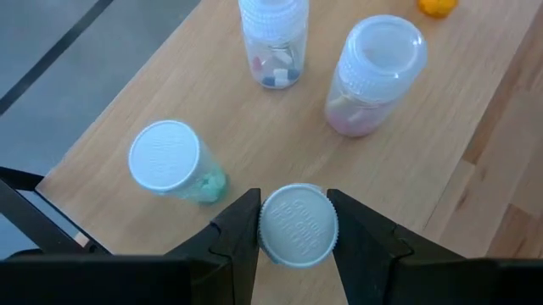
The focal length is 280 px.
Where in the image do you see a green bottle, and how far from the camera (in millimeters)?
(174,165), 98 millimeters

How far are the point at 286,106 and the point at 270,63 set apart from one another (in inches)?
1.17

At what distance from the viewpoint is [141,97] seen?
6.87 inches

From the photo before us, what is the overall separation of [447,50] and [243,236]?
0.18 metres

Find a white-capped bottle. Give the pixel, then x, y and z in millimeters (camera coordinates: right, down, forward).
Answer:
(296, 224), at (7, 22, 87)

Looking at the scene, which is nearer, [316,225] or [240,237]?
[240,237]

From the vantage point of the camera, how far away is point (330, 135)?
0.16 m

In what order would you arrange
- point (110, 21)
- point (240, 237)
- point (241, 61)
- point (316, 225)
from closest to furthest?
1. point (240, 237)
2. point (316, 225)
3. point (241, 61)
4. point (110, 21)

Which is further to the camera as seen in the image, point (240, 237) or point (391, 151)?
point (391, 151)

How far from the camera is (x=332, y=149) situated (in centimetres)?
15.9

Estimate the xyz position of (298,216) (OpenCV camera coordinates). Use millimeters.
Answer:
(8, 20, 88)

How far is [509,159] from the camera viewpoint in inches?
11.61

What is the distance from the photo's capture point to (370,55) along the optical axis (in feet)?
0.35

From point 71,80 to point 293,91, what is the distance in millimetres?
1482

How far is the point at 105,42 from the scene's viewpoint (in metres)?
1.30

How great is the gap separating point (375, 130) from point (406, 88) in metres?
0.04

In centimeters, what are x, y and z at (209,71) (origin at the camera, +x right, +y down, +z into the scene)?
(-4.1, -5.4, 17.7)

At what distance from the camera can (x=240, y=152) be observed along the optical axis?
161 mm

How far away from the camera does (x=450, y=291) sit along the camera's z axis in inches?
1.71
